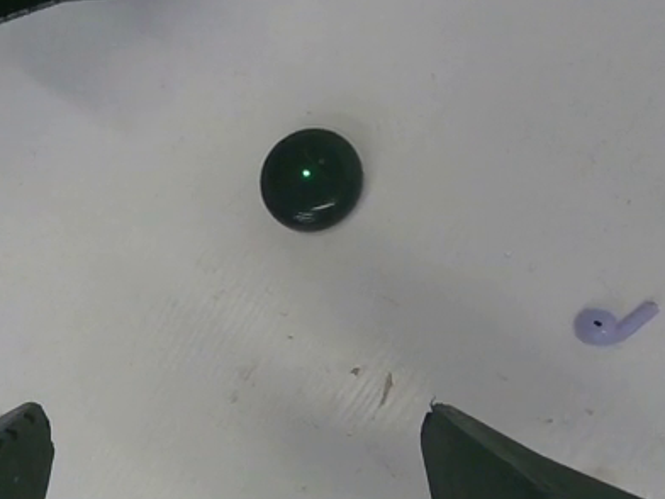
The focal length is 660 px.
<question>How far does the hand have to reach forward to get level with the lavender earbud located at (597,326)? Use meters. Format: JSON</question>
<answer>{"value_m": 0.100}</answer>
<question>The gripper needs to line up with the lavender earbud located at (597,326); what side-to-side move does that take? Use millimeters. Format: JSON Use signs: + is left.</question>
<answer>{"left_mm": -152}</answer>
